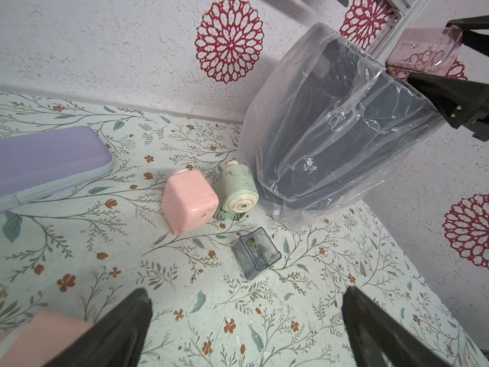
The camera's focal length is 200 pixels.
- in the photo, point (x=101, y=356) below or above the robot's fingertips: below
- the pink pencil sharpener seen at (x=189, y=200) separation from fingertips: 191 mm
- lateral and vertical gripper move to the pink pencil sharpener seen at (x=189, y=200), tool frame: 81 mm to the left; 53 mm down
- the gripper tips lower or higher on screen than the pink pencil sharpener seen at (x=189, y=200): lower
